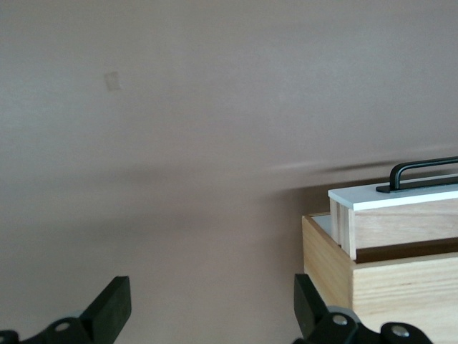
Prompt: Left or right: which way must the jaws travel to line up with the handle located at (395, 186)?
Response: right

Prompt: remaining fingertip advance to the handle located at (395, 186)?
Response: 0.205 metres

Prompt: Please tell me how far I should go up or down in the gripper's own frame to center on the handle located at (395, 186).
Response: 0.029 metres up

